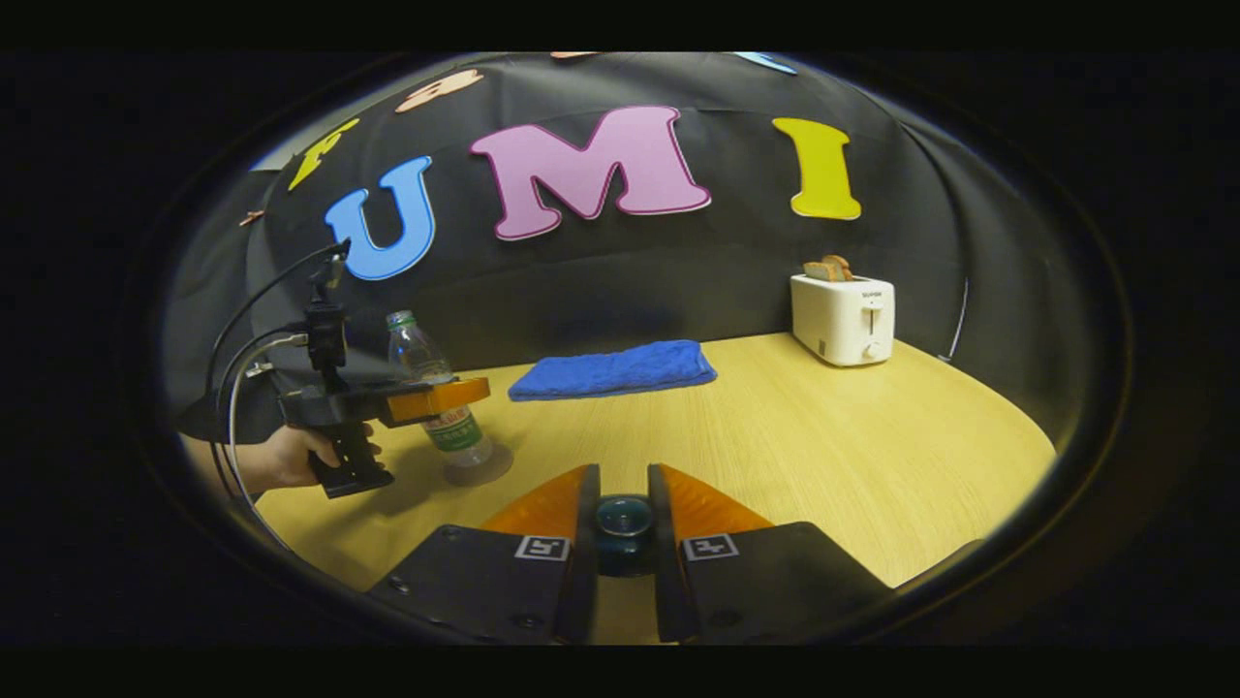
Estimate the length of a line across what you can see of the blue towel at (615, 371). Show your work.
Physical size ≈ 33.9 cm
Edge pixels: (513, 385), (705, 359)
Apparent size = √((705 - 513)² + (385 - 359)²) = 194 px
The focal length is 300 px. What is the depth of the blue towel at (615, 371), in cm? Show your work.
Distance = focal length · physical size / apparent size = 300 · 33.9 / 194 = 52.4 cm
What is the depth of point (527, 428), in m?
0.399
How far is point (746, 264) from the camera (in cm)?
46.4
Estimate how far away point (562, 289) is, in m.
0.508
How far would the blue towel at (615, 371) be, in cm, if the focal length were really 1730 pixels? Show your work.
Distance = focal length · physical size / apparent size = 1730 · 33.9 / 194 = 302.3 cm
